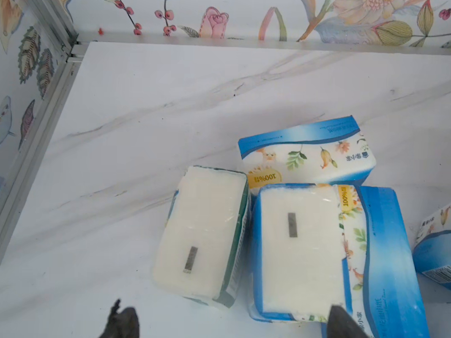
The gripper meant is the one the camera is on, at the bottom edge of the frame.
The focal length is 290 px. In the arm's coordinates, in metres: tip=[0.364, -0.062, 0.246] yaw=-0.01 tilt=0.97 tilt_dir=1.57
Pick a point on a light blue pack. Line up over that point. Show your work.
Light blue pack: pixel (321, 152)
Going straight down, the gripper lands at: (235, 327)
Gap right in the picture ≈ 0.087 m
Gap up in the picture ≈ 0.145 m
Picture right, in the arm's axes = (cos(yaw), sin(yaw)) = (cos(-0.01), sin(-0.01)) = (1.000, -0.010)
Picture up, in the arm's axes = (-sin(yaw), cos(yaw)) = (0.010, 1.000)
Move = gap right × picture right + gap up × picture up = 0.087 × (1.000, -0.010) + 0.145 × (0.010, 1.000) = (0.088, 0.144) m
Goal = tip + move = (0.364, -0.062) + (0.088, 0.144) = (0.452, 0.082) m
Length of the move = √(0.088² + 0.144²) = 0.169 m
Already lined up (within 0.02 m)? 0.169 ≥ 0.02, so no
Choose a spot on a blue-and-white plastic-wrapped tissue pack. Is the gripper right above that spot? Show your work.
Blue-and-white plastic-wrapped tissue pack: pixel (329, 254)
Going straight down, the gripper lands at: (235, 327)
Gap right in the picture ≈ 0.069 m
Gap up in the picture ≈ 0.043 m
Picture right, in the arm's axes = (cos(yaw), sin(yaw)) = (cos(-0.01), sin(-0.01)) = (1.000, -0.010)
Picture up, in the arm's axes = (-sin(yaw), cos(yaw)) = (0.010, 1.000)
Move = gap right × picture right + gap up × picture up = 0.069 × (1.000, -0.010) + 0.043 × (0.010, 1.000) = (0.069, 0.042) m
Goal = tip + move = (0.364, -0.062) + (0.069, 0.042) = (0.433, -0.020) m
Length of the move = √(0.069² + 0.042²) = 0.081 m
Lined up (within 0.02 m)? 0.081 ≥ 0.02, so no
